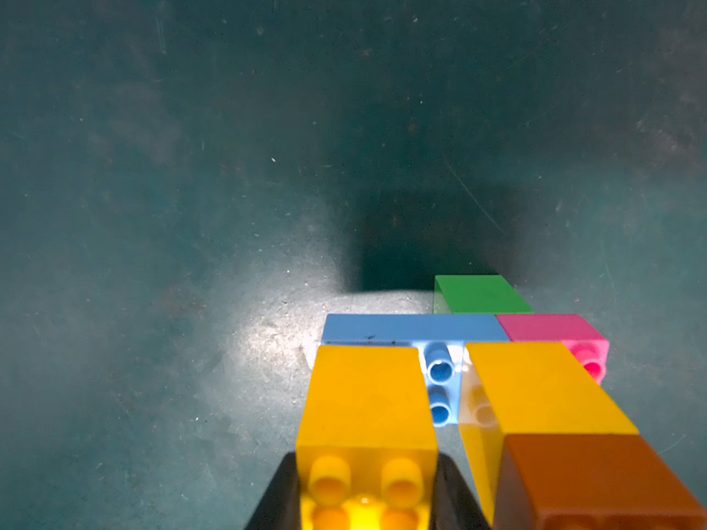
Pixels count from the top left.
For point column 239, row 105 and the yellow brick at pixel column 367, row 406, which is farther from the camera?
Point column 239, row 105.

What's the distance between the yellow brick at pixel column 367, row 406 and point column 611, row 26?
0.160 m.

Estimate the distance between the camera and point column 108, row 208.
0.165 m.

Is point column 163, row 67 in excess of 0.1 m from the lens?
Yes.

